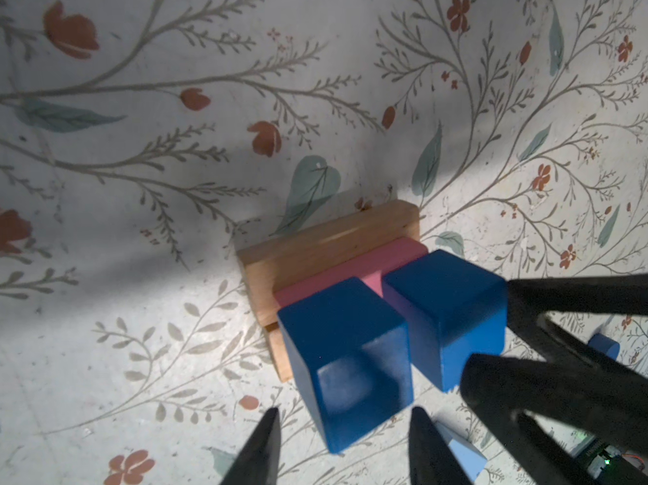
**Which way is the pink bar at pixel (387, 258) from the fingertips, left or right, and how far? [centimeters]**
right 1.8 cm

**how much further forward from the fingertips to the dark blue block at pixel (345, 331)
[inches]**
0.3 in

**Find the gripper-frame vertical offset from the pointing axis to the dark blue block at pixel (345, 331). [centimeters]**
up 2.6 cm

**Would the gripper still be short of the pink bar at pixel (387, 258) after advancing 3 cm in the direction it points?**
yes

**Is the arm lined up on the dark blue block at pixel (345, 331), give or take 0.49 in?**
no

